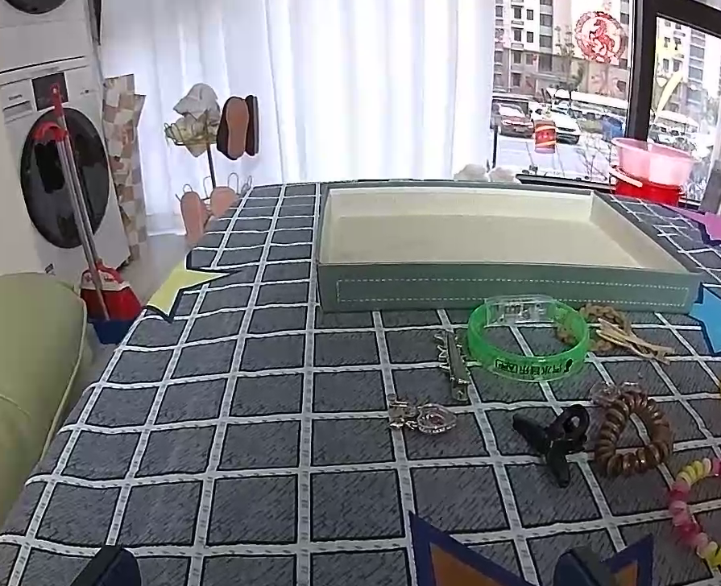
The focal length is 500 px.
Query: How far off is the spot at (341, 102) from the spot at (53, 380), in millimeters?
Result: 1670 millimeters
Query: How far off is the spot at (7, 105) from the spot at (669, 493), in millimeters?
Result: 1610 millimeters
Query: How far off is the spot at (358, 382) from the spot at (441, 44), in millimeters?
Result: 1846 millimeters
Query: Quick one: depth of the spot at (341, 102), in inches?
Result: 74.2 inches
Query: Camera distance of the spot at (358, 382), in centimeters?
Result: 26.2 centimeters
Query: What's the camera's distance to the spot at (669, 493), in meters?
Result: 0.182 meters
